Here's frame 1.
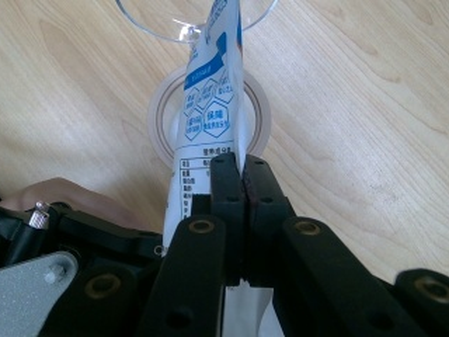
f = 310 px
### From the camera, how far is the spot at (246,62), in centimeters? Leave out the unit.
28.7

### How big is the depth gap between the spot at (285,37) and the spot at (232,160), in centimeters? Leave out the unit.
17.3

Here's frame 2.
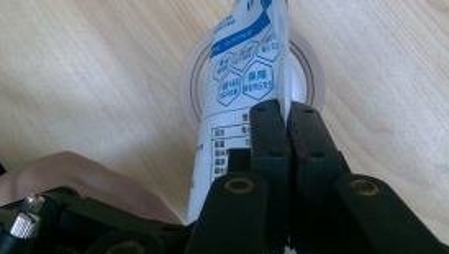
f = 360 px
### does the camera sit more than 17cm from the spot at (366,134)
yes

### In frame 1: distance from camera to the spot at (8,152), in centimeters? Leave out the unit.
28.2

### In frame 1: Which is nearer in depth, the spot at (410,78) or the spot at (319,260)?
spot at (319,260)

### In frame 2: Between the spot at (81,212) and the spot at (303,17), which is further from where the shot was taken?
spot at (303,17)

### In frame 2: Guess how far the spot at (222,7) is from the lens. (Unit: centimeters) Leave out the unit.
28.4

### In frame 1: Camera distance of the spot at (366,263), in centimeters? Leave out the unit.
28.7

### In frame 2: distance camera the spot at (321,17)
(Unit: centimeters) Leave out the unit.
27.7

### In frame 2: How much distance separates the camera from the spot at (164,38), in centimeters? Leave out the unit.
28.8

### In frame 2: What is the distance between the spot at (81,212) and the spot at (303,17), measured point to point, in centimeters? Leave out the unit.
22.5

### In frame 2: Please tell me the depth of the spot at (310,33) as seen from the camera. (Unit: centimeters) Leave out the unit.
27.8

